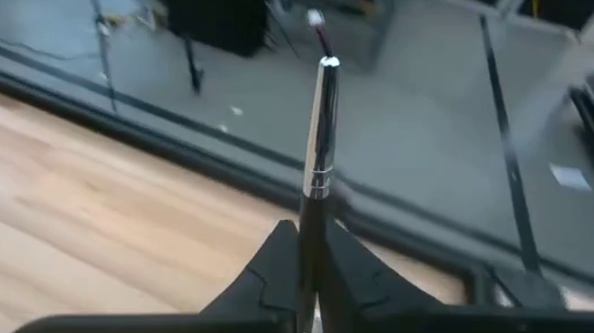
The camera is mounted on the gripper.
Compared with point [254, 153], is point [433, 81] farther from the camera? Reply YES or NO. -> YES.
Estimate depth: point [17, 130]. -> Roughly 36 cm.
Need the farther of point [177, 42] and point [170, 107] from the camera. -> Point [177, 42].
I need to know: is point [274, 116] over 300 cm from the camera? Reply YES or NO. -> NO.
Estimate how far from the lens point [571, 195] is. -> Roughly 206 cm.
